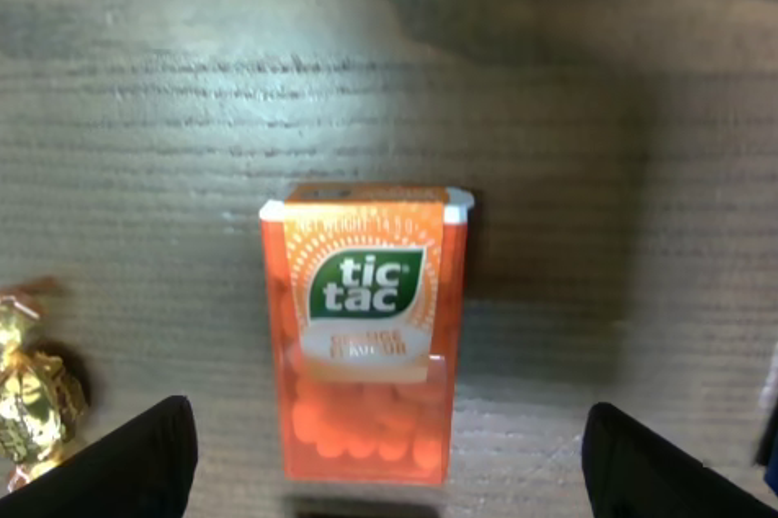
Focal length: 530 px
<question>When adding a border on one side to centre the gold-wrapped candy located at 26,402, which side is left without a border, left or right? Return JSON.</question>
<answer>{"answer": "right"}</answer>
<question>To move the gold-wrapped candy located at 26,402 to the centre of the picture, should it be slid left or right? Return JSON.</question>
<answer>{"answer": "right"}</answer>
